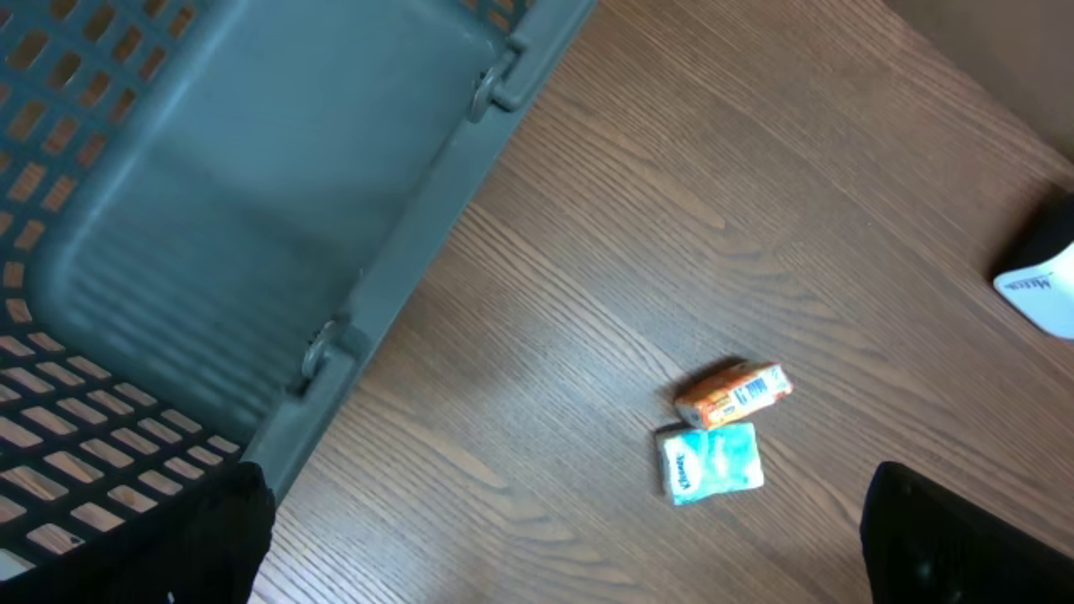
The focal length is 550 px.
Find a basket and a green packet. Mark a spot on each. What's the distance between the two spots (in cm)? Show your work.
Basket: pixel (255, 141), depth ≈ 40.7 cm
Green packet: pixel (710, 458), depth ≈ 42.5 cm
Offset in the image plane ≈ 42.4 cm
Depth offset = 42.5 − 40.7 = 1.8 cm
Straight-line distance = √(offset in the image plane² + depth offset²) = √(42.4² + 1.8²) = 42.4 cm
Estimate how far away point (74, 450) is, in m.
0.286
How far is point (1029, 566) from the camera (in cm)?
6.1
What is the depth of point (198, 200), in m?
0.401
